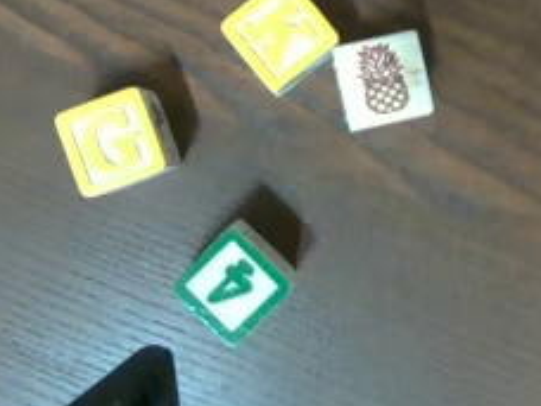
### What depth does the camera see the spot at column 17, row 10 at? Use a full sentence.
In camera coordinates, the spot at column 17, row 10 has a depth of 29.8 cm.

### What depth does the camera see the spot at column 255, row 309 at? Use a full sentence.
In camera coordinates, the spot at column 255, row 309 has a depth of 27.0 cm.

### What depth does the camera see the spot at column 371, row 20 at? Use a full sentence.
In camera coordinates, the spot at column 371, row 20 has a depth of 28.9 cm.

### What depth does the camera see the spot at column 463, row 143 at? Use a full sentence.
In camera coordinates, the spot at column 463, row 143 has a depth of 29.0 cm.

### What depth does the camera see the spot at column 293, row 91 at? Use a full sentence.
In camera coordinates, the spot at column 293, row 91 has a depth of 29.3 cm.

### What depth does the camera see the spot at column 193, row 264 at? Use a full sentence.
In camera coordinates, the spot at column 193, row 264 has a depth of 27.2 cm.

